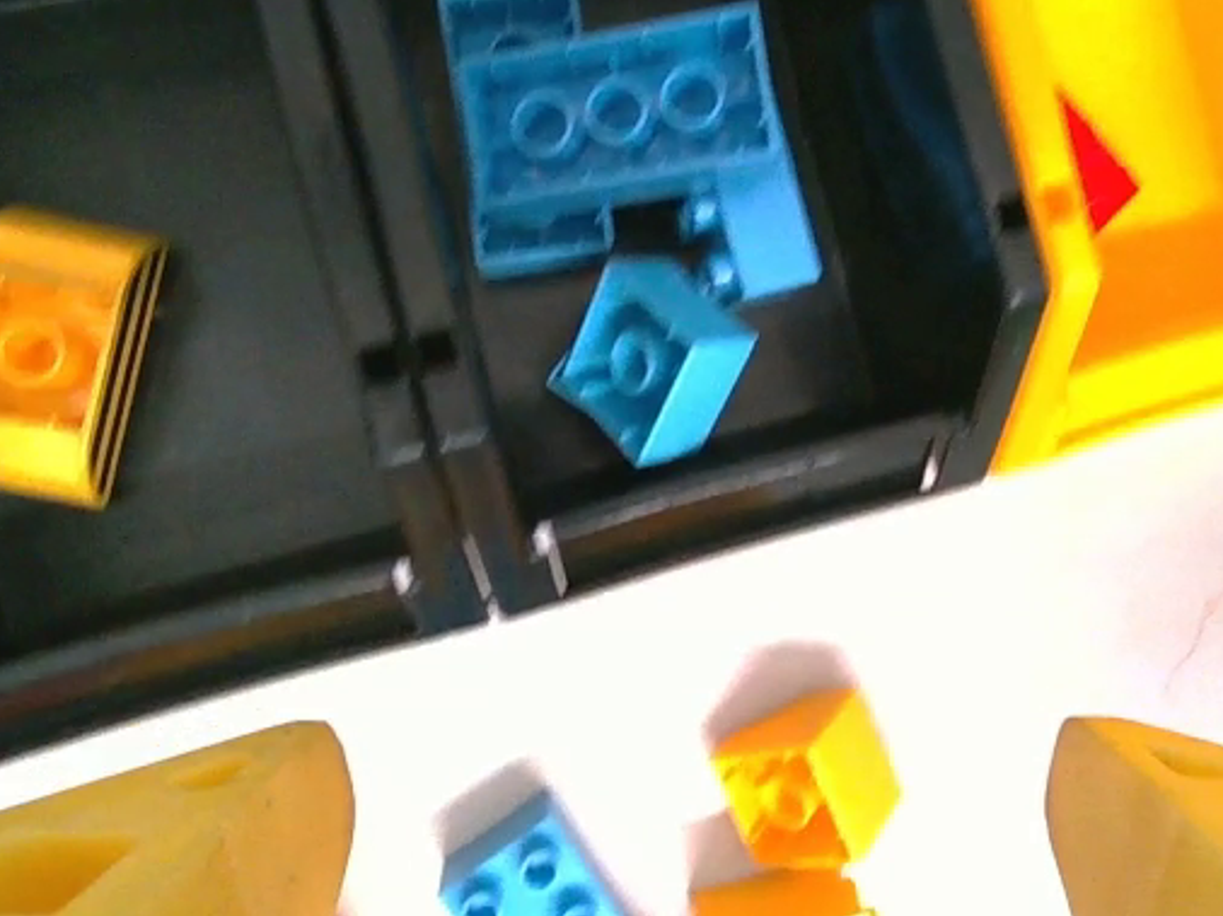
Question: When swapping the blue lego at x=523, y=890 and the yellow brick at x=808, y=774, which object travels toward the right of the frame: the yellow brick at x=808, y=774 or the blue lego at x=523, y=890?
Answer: The blue lego.

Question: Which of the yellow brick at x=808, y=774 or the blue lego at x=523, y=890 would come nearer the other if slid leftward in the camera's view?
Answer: The yellow brick.

